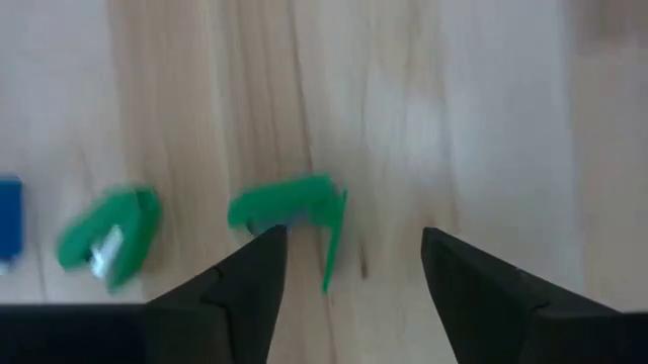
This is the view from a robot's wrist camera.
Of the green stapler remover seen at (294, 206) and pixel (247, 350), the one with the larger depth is the green stapler remover seen at (294, 206).
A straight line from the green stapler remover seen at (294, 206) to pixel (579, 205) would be 10 cm long.
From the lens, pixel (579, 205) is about 12 cm away.
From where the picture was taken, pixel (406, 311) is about 13 cm away.
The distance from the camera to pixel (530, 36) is 12 cm.
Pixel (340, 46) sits 13 cm from the camera.
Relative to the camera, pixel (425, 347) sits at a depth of 13 cm.
